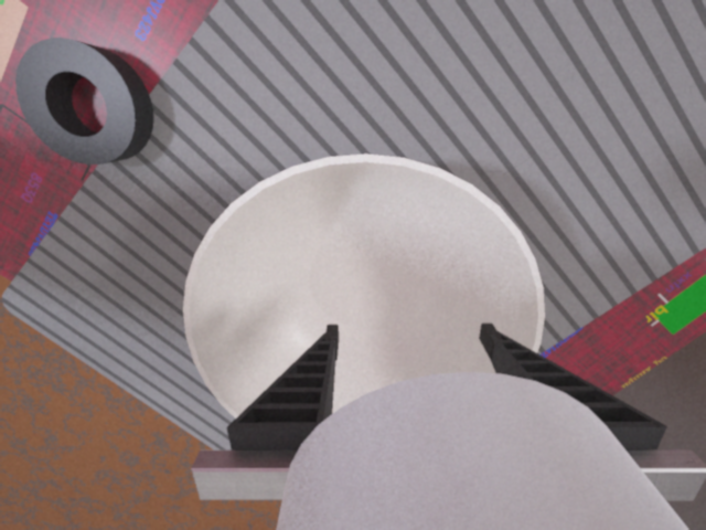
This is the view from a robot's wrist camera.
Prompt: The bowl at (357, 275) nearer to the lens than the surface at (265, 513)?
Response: Yes.

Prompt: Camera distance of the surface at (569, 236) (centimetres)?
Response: 23.0 centimetres.

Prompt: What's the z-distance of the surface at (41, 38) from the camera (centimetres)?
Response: 19.3 centimetres.

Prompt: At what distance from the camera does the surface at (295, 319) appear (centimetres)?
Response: 24.6 centimetres.

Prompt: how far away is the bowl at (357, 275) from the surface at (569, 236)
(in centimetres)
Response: 14.1 centimetres.

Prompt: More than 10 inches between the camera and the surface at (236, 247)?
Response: No.

